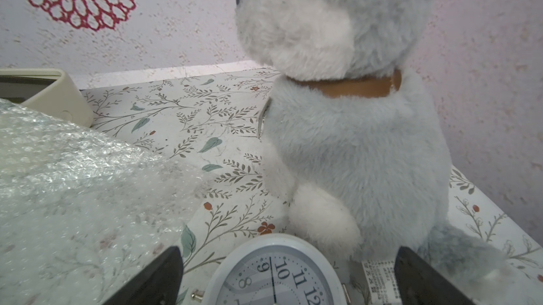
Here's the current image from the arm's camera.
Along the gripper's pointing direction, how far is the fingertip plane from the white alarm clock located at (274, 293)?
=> 1.5 centimeters
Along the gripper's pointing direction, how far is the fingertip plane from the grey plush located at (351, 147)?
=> 5.1 centimeters
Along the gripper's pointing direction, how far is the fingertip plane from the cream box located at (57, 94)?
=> 18.0 centimeters
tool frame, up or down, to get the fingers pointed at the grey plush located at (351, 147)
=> up
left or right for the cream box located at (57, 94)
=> left
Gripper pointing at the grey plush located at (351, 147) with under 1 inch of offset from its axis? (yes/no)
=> no
